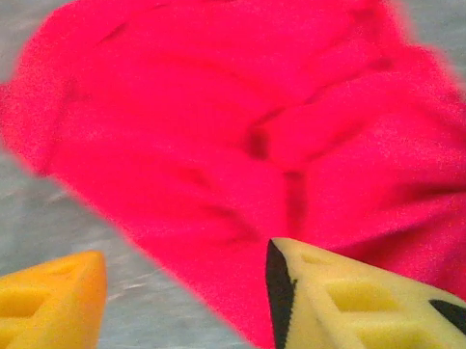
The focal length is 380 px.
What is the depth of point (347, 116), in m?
0.233
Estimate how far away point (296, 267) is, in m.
0.076
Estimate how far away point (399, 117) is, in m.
0.240
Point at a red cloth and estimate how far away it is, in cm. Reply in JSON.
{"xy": [227, 106], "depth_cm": 23.9}
